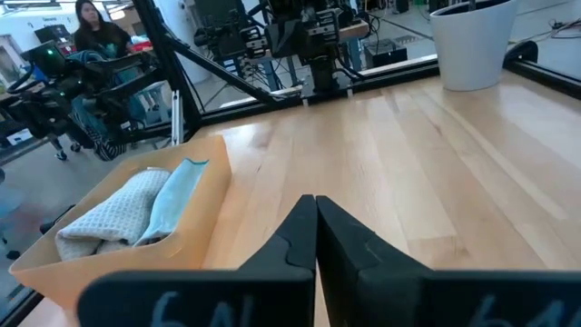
If I'm looking through this camera, how far away is the grey roll near (114,218) in millimeters? Answer in JSON.
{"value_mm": 365}
Can you tell me whether the point at (251,242) or the basket near (91,263) is closer to the camera? Answer in JSON.
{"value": "basket near (91,263)"}
In three-dimensional space, how far apart are the grey roll near (114,218) and the basket near (91,263) in millimeters? Answer in JSON.
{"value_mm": 88}
